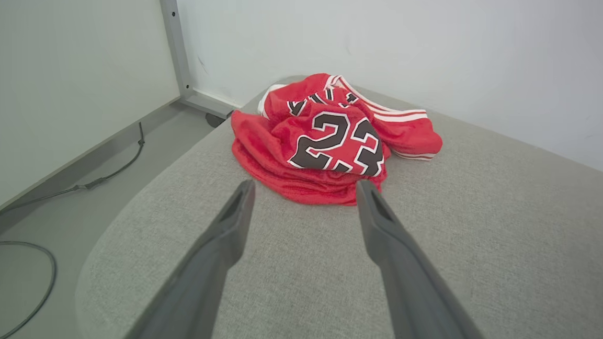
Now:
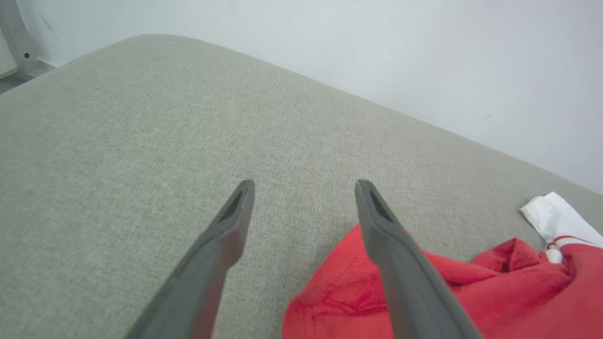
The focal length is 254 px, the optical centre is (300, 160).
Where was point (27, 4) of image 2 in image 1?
[188, 49]
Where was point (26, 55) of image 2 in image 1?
[187, 86]
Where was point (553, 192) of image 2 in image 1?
out of view
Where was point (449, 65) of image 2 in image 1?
[552, 87]
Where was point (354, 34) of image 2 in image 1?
[455, 63]
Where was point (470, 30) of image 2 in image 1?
[575, 55]
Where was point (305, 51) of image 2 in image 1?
[408, 78]
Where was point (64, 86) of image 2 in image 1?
hidden
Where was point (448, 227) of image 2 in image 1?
[547, 231]
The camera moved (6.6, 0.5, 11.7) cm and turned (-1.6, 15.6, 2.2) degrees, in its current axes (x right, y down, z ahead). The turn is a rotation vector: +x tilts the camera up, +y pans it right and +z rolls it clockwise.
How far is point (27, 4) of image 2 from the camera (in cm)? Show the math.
Same point in image 1: (188, 49)
Lens distortion: too large to triangulate
Estimated depth ≈ 54.3 cm
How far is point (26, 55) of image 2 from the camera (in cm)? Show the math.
Same point in image 1: (187, 86)
Lens distortion: too large to triangulate
Estimated depth ≈ 59.1 cm
